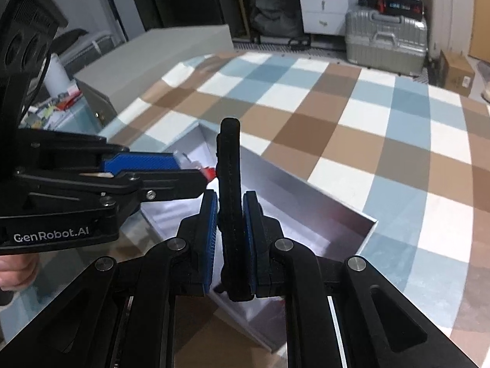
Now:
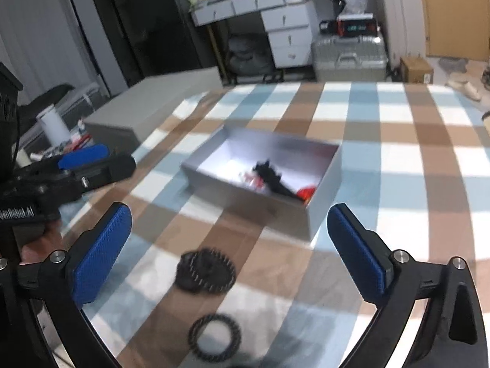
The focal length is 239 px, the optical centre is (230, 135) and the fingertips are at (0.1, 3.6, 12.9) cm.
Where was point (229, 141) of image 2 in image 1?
[207, 145]
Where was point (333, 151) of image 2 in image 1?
[366, 226]
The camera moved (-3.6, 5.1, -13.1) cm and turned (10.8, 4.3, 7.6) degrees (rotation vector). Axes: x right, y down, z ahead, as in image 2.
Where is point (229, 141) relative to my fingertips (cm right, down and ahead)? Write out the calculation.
Same point in image 1: (207, 145)
Lens distortion: small
Corrected for the turn = (207, 145) rotated by (-10.8, -4.3, -7.6) degrees = (192, 196)
Disparity in y = 196 − 141 = 55 px
Pixels from centre = 196 − 135 = 61 px
Depth = (focal length × move down − pixels from centre × move ahead) / disparity = (239 × 5.1 − 61 × (-13.1)) / 55 = (1218.9 − (-799.1)) / 55 = 2018 / 55 = 36.7 cm
Right of the camera ≈ -0.3 cm
Down from the camera ≈ 0.8 cm
From the fingertips = (right, down, depth) − fingertips = (-0.3, 0.8, 36.7) − (0.1, 3.6, 12.9) = (-0.4, -2.8, 23.8) cm
Would closing now pinch that exact spot? no
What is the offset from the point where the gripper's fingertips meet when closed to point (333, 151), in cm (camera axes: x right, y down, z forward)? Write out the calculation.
Same point in image 1: (366, 226)
Lens distortion: significant, but it mostly cancels in the depth
Corrected for the turn = (366, 226) rotated by (-10.8, -4.3, -7.6) degrees = (368, 257)
Disparity in y = 257 − 151 = 106 px
Pixels from centre = 257 − 135 = 122 px
Depth = (focal length × move down − pixels from centre × move ahead) / disparity = (239 × 5.1 − 122 × (-13.1)) / 106 = (1218.9 − (-1598.2)) / 106 = 2817.1 / 106 = 26.6 cm
Right of the camera ≈ 12.2 cm
Down from the camera ≈ 1.9 cm
From the fingertips = (right, down, depth) − fingertips = (12.2, 1.9, 26.6) − (0.1, 3.6, 12.9) = (12.1, -1.7, 13.7) cm
Would closing now pinch that exact spot? no
